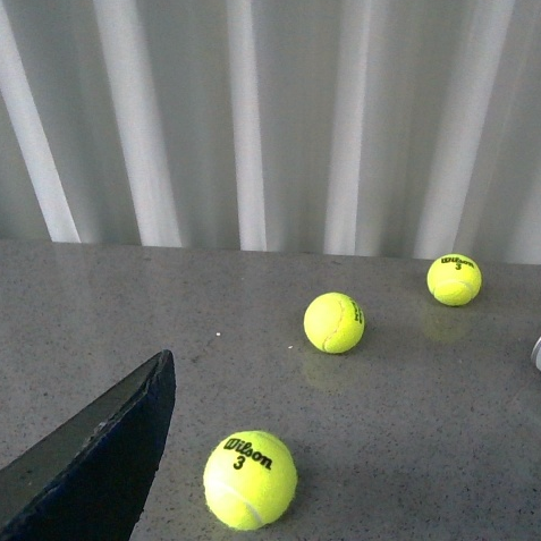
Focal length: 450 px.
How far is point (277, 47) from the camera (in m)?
0.557
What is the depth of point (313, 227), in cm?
71.7
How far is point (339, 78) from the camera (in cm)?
58.2
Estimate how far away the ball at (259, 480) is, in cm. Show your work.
Actual size ~ 6.8 cm
Edges: (203, 480), (297, 480)
Apparent size = 297 - 203 = 94 px
Distance from the camera = focal length * actual size / apparent size = 450 * 6.8 / 94 = 32.6 cm
